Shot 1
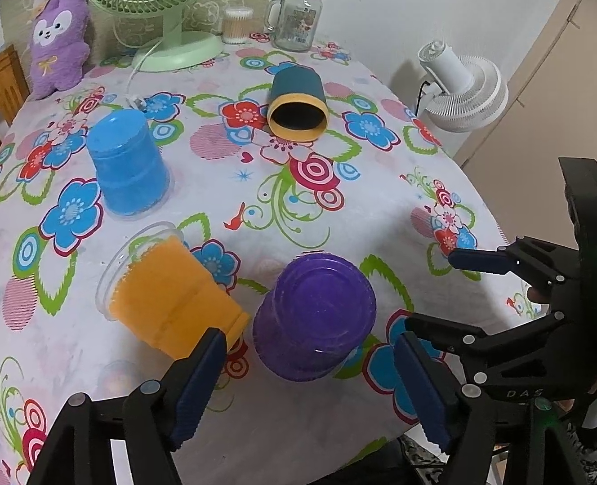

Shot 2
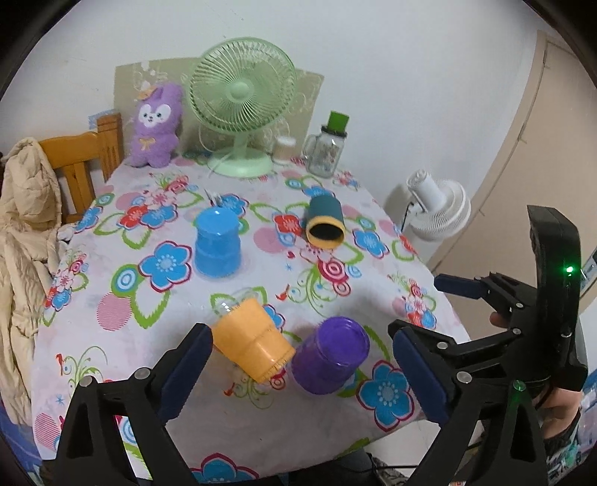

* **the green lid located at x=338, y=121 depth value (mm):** 505
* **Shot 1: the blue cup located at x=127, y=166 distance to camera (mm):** 176
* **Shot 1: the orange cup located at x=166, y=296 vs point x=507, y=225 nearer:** orange cup located at x=166, y=296
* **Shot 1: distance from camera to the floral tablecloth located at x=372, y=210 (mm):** 270
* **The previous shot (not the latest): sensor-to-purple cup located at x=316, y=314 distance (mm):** 127
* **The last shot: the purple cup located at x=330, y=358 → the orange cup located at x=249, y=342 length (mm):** 73
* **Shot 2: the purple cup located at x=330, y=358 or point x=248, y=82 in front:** purple cup located at x=330, y=358
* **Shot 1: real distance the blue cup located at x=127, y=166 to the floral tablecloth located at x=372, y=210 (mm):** 227
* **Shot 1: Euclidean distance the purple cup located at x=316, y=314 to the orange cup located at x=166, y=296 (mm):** 79
